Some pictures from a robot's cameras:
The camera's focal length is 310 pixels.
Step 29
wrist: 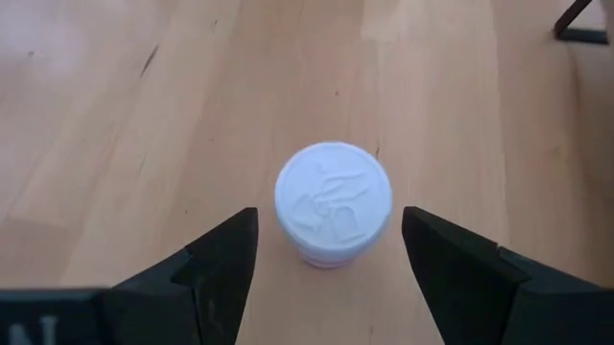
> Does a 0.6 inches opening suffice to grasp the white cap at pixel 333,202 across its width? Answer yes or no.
no
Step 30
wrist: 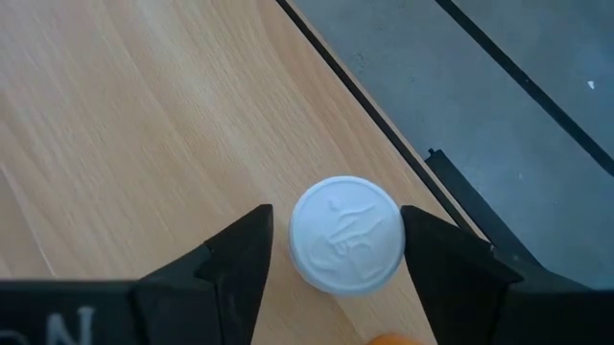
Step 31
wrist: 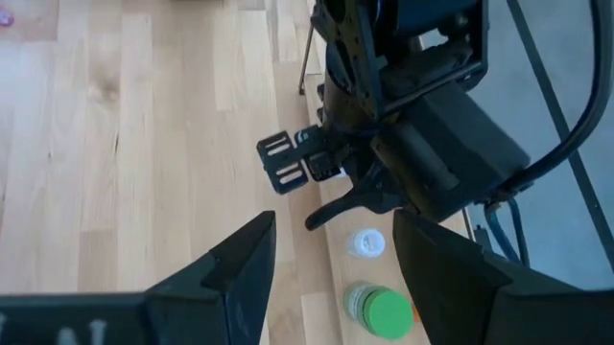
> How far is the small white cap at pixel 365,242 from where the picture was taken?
That's 14.0 inches.
